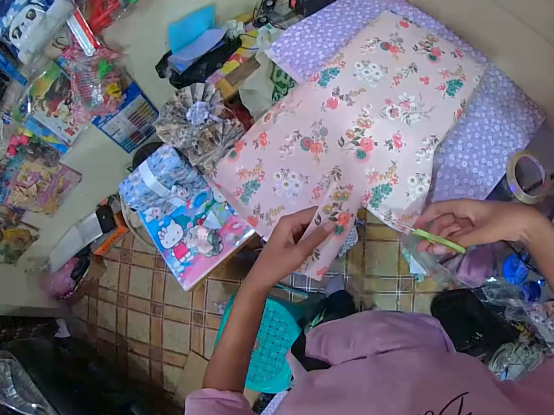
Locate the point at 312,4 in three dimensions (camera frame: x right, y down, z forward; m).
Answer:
(0.059, -0.424, 0.539)

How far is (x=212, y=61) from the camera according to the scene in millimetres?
1113

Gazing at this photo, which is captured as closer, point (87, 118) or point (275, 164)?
point (275, 164)

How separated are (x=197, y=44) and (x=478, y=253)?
1.261 meters

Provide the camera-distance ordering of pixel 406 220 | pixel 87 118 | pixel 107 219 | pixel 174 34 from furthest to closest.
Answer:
1. pixel 107 219
2. pixel 174 34
3. pixel 87 118
4. pixel 406 220

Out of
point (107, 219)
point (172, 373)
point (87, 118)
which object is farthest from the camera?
point (107, 219)

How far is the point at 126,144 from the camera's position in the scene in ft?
4.804

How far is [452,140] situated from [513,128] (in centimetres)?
14.5

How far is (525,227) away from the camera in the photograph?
26.6 cm

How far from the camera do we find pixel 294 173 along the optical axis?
45.0cm

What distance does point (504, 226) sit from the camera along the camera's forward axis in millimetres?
280

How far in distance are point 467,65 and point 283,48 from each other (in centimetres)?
35.5

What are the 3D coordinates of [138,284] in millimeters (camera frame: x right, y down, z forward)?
(-800, 439, 1584)

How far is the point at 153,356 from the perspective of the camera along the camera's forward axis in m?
1.491

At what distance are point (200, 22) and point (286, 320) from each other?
1227 millimetres

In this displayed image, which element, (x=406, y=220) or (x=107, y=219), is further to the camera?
(x=107, y=219)

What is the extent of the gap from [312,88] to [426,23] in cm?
33.9

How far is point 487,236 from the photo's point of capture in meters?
0.292

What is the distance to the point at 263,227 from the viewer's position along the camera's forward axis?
0.462 m

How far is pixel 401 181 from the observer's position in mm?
396

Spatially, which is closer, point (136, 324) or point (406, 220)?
point (406, 220)

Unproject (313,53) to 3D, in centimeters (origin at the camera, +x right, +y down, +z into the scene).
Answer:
(6.4, -29.9, 54.3)

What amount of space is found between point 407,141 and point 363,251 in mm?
1099
